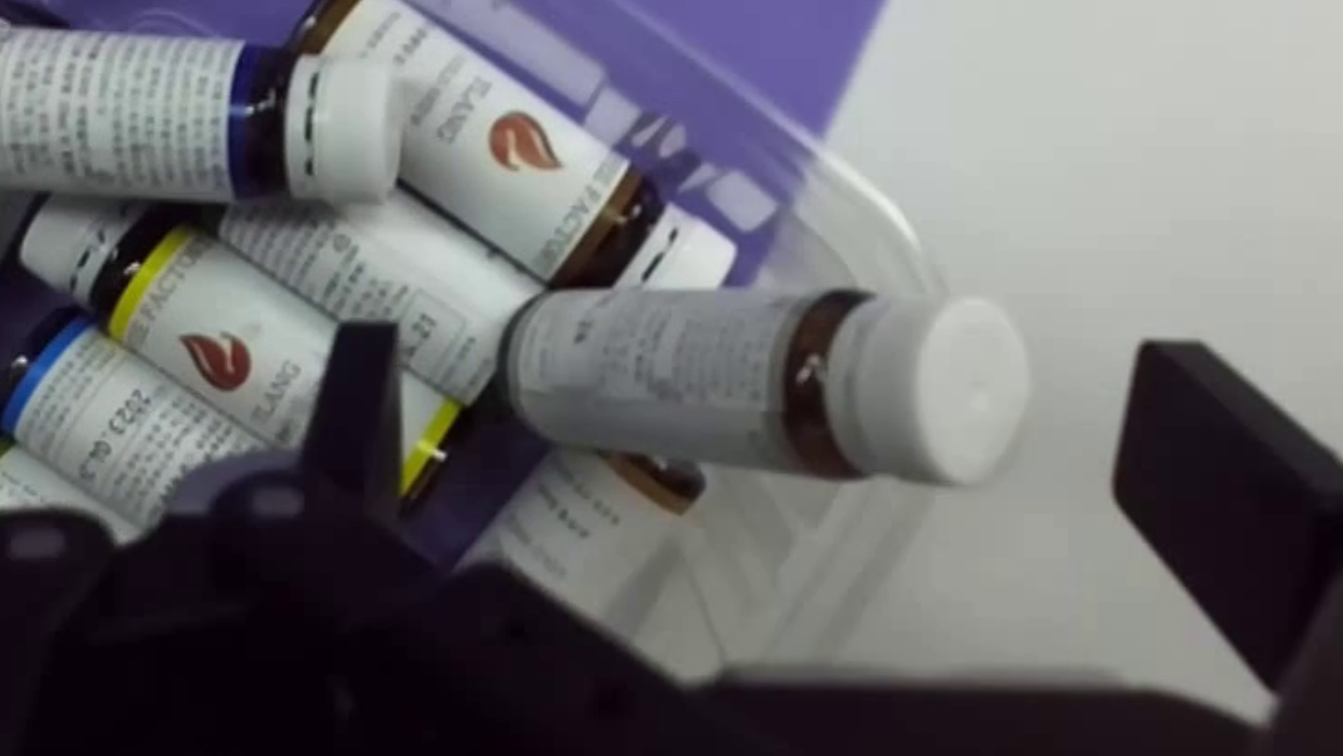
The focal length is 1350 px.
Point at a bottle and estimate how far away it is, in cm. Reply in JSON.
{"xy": [841, 382], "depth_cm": 15.9}
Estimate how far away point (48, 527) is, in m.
0.109
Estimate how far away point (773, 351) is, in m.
0.168
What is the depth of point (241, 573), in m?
0.108
